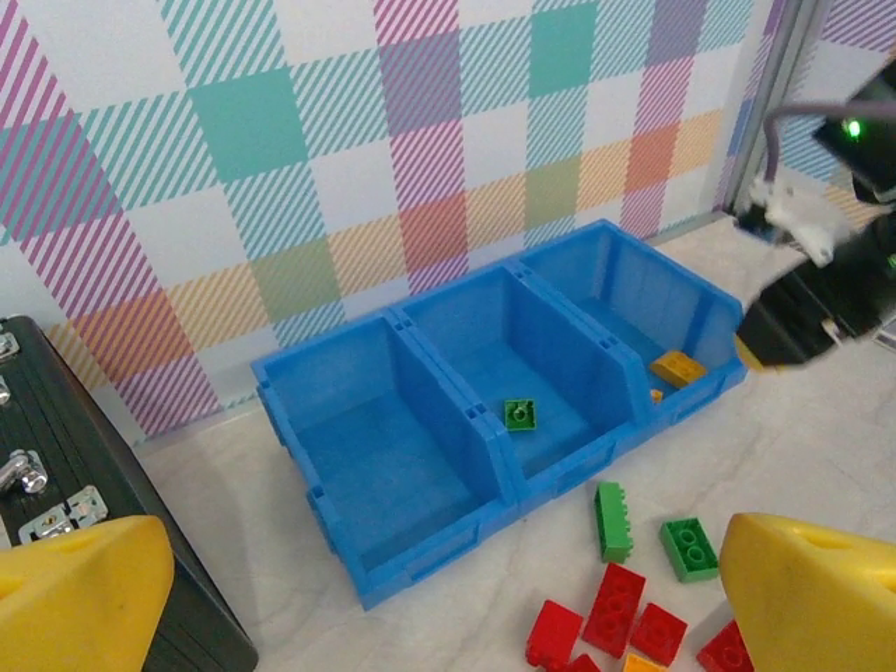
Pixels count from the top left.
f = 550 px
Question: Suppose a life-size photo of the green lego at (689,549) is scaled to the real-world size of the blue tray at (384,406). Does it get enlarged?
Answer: yes

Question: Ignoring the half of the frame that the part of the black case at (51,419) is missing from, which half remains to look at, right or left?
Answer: left

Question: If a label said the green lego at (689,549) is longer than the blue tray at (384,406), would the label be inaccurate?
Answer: yes

